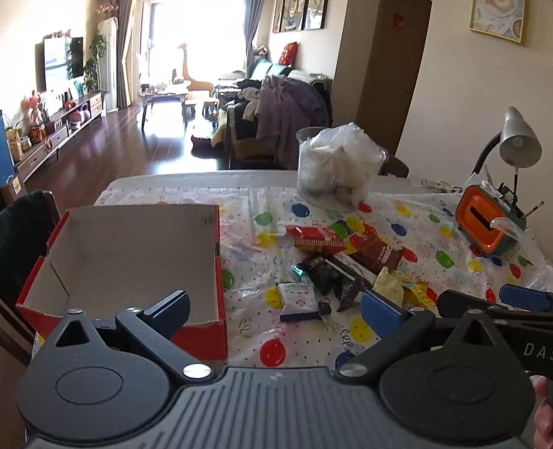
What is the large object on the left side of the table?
It is an open box with a pale inside and red outer sides.
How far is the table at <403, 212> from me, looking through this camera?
67.5 cm
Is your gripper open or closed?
It looks open.
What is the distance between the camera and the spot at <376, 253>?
46.7 cm
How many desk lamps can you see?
Just one.
